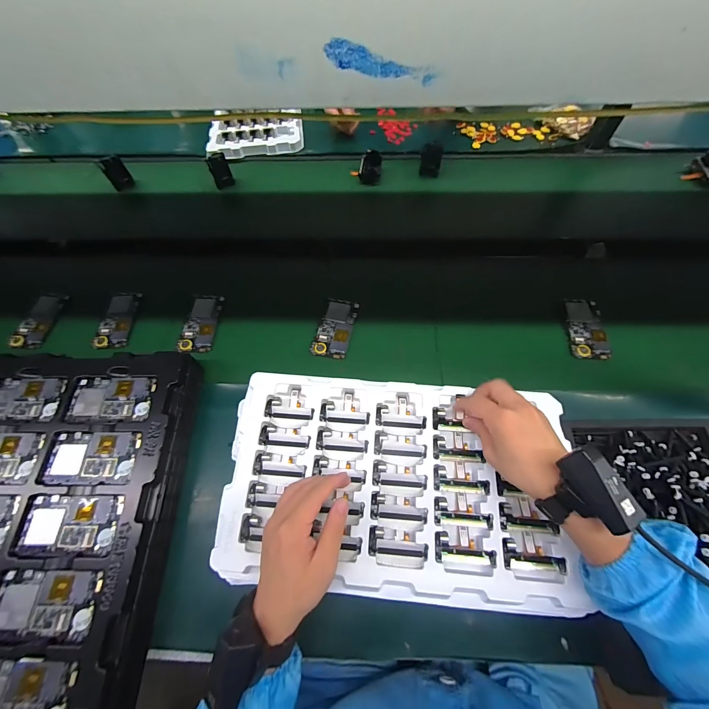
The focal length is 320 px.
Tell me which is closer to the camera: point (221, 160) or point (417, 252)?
point (417, 252)

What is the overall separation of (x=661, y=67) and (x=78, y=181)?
1169mm

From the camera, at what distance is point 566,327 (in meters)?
0.589

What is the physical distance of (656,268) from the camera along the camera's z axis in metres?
0.619

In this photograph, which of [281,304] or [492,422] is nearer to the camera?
[492,422]

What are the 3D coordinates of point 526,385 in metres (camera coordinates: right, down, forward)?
(0.324, 0.058, 0.608)

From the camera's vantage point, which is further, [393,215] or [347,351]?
[393,215]

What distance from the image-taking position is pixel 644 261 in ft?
2.070

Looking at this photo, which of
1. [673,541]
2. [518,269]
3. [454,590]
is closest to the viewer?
[673,541]

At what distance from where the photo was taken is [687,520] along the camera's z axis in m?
0.373

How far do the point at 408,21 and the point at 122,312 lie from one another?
2.223ft

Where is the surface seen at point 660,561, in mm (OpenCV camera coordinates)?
(263, 177, 277)

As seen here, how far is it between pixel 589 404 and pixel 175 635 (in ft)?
2.164

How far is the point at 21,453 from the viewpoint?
0.451 metres

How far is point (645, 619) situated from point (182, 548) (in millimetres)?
517

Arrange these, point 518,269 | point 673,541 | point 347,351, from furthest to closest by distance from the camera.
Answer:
point 518,269 → point 347,351 → point 673,541

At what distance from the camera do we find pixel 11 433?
18.13 inches

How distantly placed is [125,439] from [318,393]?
28.1 cm

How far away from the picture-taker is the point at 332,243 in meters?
0.676

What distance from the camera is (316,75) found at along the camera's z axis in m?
0.159

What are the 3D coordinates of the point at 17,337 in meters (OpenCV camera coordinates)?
(-0.624, -0.031, 0.598)

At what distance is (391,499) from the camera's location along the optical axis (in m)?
0.408

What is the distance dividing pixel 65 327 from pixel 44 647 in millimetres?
496
